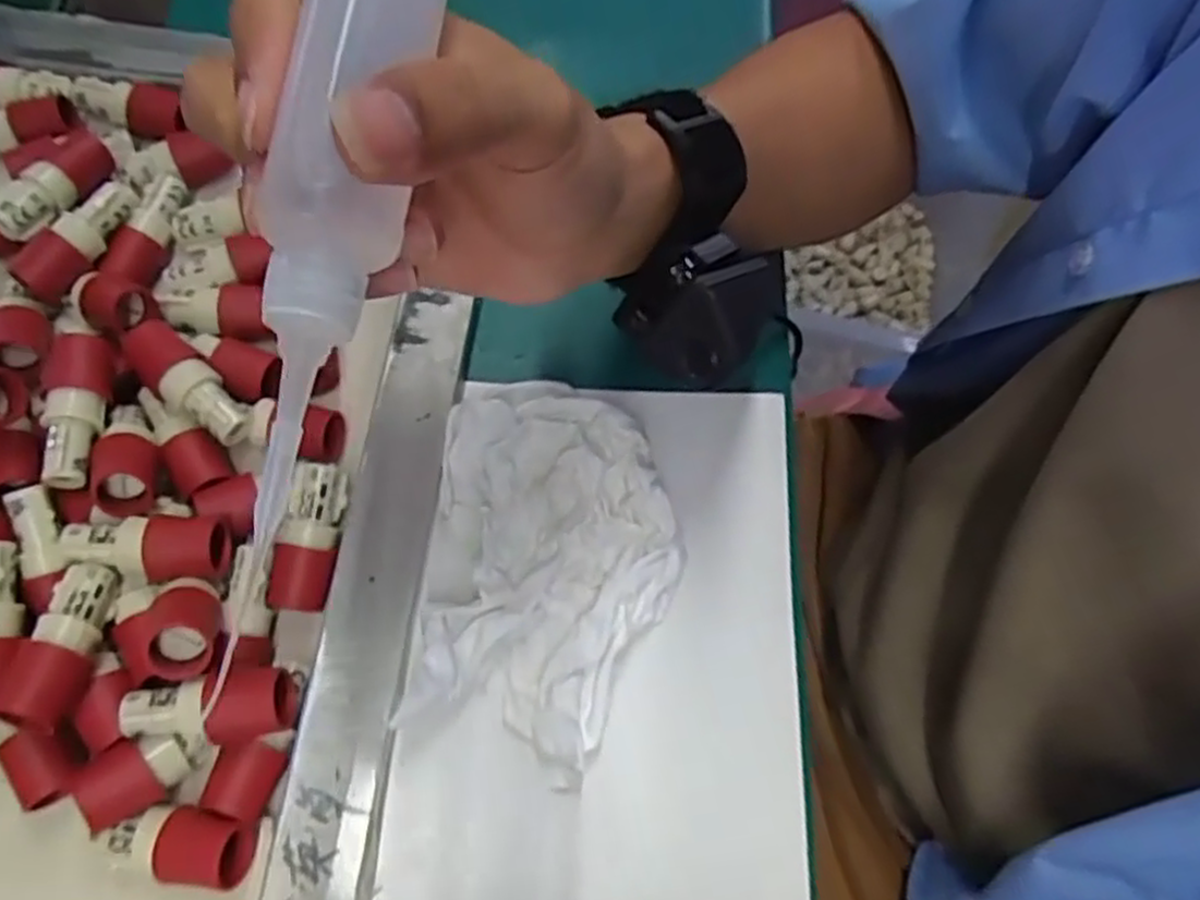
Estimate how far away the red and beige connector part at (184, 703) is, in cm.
26.6
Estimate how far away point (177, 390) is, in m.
0.300
